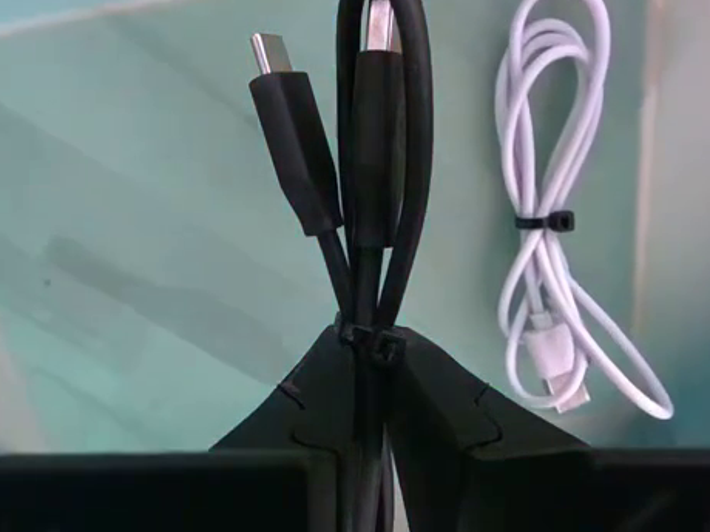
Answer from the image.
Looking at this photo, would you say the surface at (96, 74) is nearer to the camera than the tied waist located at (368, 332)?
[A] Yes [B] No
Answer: B
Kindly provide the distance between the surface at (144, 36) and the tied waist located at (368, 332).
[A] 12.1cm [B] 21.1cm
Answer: A
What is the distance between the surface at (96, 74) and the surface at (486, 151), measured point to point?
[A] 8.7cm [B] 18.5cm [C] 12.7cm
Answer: C
